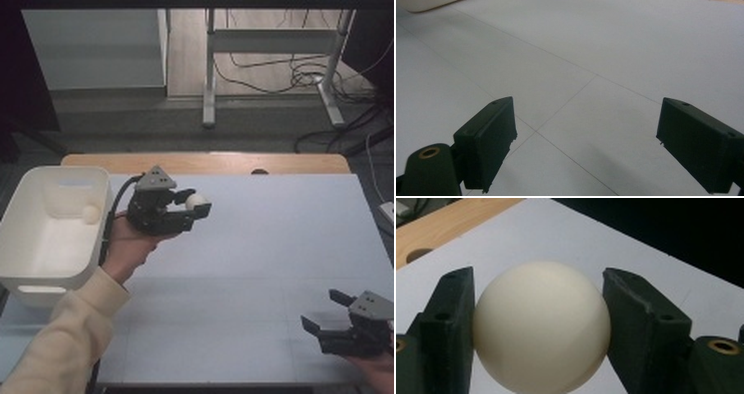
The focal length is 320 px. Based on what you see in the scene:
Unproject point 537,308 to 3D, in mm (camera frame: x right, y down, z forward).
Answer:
(-10, 4, 97)

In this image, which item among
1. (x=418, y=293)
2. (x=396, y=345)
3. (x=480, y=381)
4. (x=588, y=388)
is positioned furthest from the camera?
(x=418, y=293)

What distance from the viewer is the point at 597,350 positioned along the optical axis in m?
0.10

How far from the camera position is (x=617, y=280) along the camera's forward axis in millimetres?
111

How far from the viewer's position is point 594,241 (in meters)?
0.51

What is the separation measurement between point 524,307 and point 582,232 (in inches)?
17.38

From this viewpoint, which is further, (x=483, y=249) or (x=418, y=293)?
(x=483, y=249)

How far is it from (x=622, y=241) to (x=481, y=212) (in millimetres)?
243

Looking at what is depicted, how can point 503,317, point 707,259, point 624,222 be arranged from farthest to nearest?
point 624,222 → point 707,259 → point 503,317

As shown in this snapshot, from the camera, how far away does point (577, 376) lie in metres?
0.10

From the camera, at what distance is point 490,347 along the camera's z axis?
3.83 inches

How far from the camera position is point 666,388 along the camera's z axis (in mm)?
91

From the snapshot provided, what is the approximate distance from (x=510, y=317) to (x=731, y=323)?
40.8 centimetres

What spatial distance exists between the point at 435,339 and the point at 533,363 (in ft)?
0.10

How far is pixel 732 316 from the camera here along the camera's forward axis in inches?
17.75

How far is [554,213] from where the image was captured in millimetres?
551

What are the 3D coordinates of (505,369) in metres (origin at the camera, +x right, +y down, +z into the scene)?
(-0.020, 0.023, 0.096)

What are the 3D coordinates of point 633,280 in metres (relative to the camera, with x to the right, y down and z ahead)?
(0.020, -0.005, 0.109)

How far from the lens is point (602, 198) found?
4.368 feet

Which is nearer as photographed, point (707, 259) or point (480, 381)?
point (480, 381)

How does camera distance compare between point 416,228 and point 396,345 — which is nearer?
point 396,345

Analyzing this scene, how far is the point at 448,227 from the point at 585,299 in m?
0.46

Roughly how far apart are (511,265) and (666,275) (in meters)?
0.22
